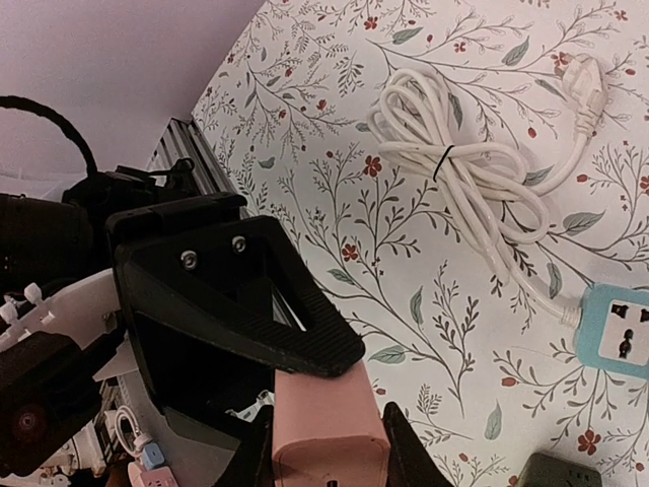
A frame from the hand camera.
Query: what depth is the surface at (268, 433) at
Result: 7.6 centimeters.
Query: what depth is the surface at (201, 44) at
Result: 48.4 centimeters.
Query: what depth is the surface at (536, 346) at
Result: 19.7 centimeters.
